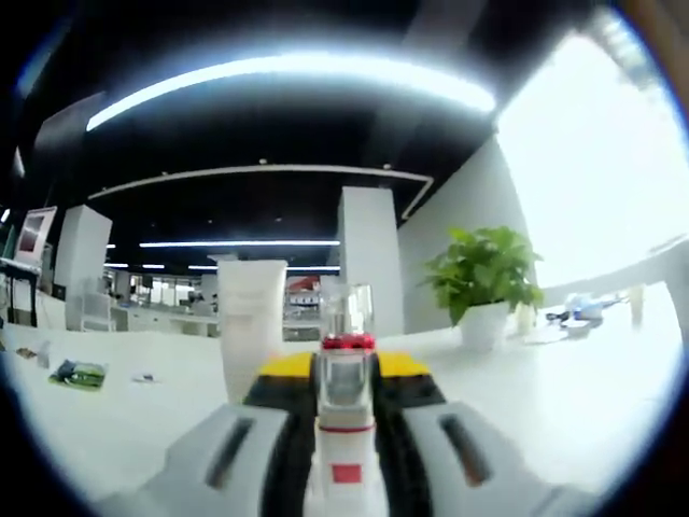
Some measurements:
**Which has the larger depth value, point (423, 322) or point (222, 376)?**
point (423, 322)

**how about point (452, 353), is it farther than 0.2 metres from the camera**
yep

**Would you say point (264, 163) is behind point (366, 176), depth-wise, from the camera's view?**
nope

